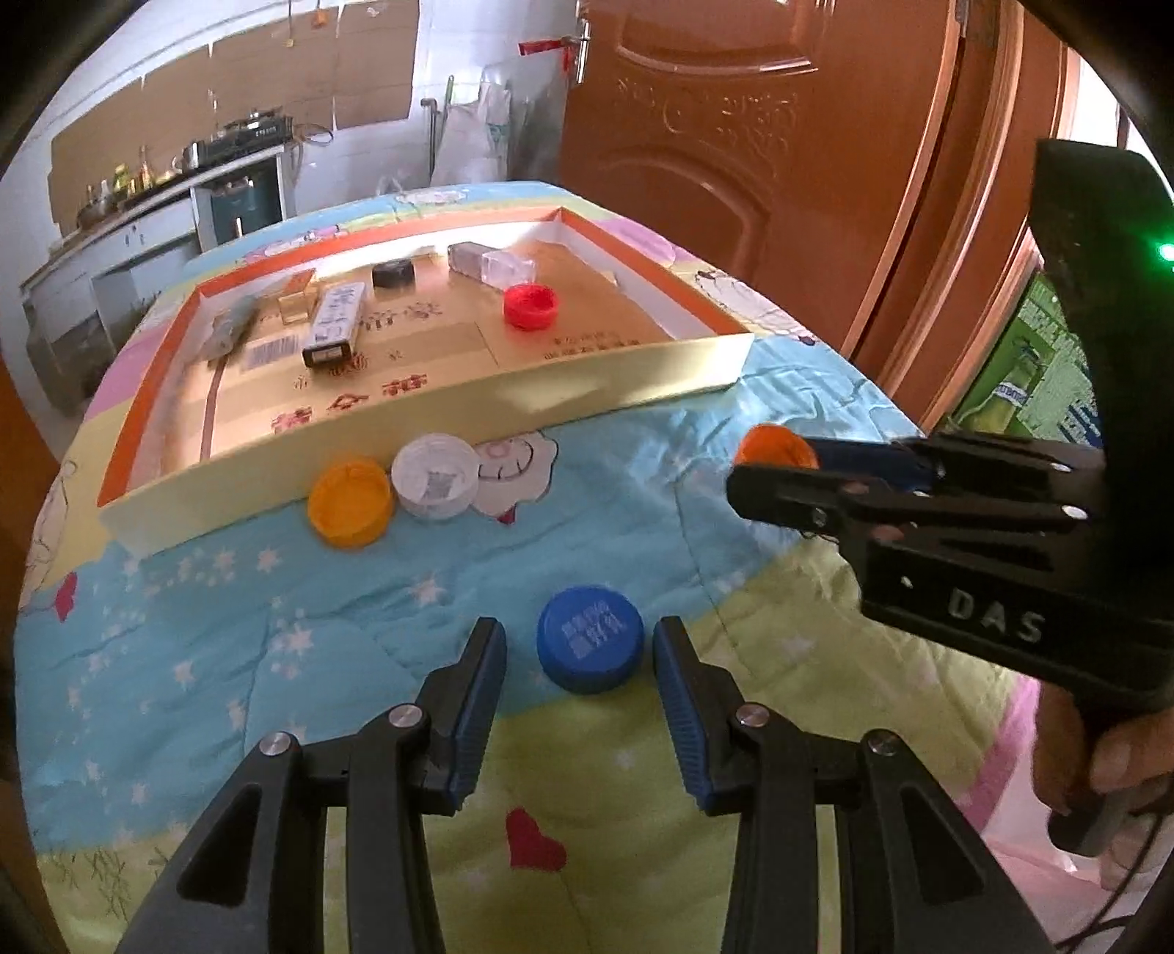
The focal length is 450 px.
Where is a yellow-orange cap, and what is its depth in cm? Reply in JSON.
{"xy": [348, 503], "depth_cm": 14.0}
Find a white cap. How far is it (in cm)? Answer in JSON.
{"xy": [434, 475], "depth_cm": 14.9}
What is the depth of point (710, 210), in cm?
59.2
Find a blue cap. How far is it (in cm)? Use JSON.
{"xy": [591, 637], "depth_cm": 11.7}
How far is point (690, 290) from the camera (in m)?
0.225
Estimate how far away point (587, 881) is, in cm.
8.7
